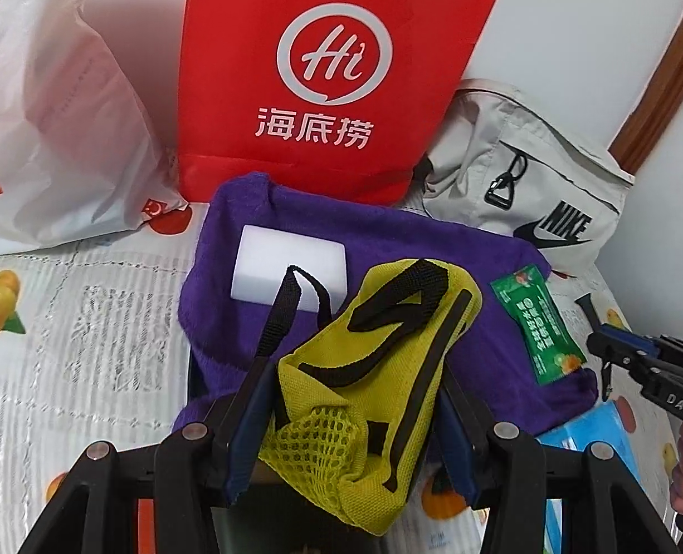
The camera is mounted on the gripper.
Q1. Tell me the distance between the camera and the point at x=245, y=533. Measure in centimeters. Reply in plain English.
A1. The camera is 10.8 cm from the point at x=245, y=533.

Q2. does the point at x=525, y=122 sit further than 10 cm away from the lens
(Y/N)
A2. Y

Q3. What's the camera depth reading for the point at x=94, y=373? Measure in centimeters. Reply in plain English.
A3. I'd say 17.7 cm.

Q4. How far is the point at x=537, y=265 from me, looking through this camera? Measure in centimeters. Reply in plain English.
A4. 34.3 cm.

